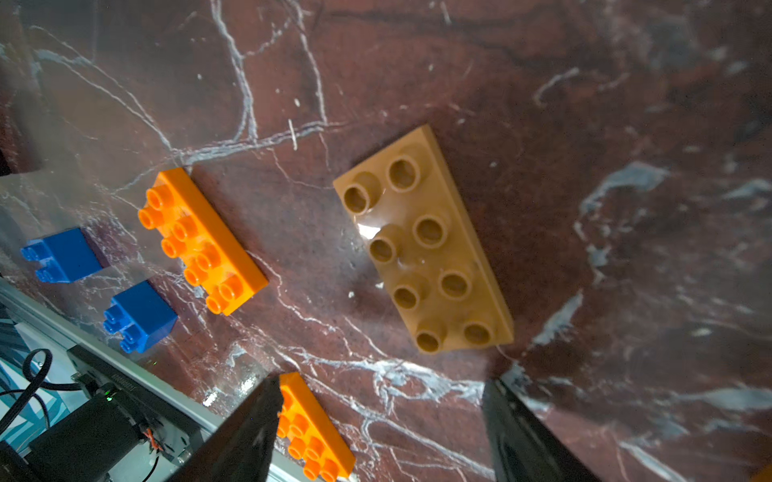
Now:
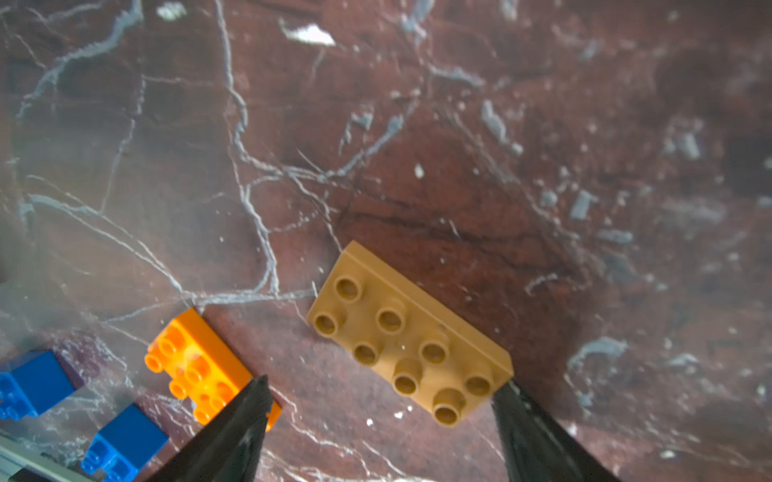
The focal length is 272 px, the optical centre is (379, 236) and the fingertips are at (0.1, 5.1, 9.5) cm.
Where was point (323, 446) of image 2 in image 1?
[307, 323]
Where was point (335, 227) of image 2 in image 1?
[310, 39]
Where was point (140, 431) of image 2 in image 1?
[150, 303]
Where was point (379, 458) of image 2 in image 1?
[361, 337]
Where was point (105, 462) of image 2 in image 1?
[122, 326]
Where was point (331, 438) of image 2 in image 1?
[314, 313]
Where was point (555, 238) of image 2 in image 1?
[582, 5]
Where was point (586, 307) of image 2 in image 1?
[614, 115]
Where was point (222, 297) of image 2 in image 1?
[206, 151]
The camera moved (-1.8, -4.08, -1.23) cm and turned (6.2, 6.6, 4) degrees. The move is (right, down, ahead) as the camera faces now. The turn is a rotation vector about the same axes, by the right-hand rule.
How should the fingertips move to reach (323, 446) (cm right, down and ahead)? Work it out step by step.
In image 1: (307, 323)
Lens distortion: small, but non-square pixels can throw off triangulation
Estimated depth ~ 13.3 cm
Right of the camera ~ -2.8 cm
Down from the camera ~ 9.6 cm
Offset = (right, down, depth) - fingertips = (-2.8, 9.6, 13.3) - (0.1, 5.1, 9.5) = (-2.9, 4.5, 3.8) cm
Between the fingers? no
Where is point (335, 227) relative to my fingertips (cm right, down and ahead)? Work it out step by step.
In image 1: (310, 39)
Lens distortion: small
Without the rotation = (310, 39) rotated by (-6.2, -6.6, -4) degrees = (269, 80)
Shift in y = 80 - 227 = -147 px
Pixels from centre = 80 - 236 = -156 px
Depth = (focal length * move down - pixels from centre * move ahead) / shift = (272 * (-4.08) - (-156) * (-1.23)) / (-147) = (-1109.76 - 191.88) / (-147) = -1301.64 / (-147) = 8.9 cm
Right of the camera = (x - centre x) * depth / focal length = (335 - 379) * 8.9 / 272 = -1.4 cm
Down from the camera = (y - centre y) * depth / focal length = (227 - 236) * 8.9 / 272 = -0.3 cm
Offset = (right, down, depth) - fingertips = (-1.4, -0.3, 8.9) - (0.1, 5.1, 9.5) = (-1.5, -5.4, -0.6) cm
Between the fingers? no
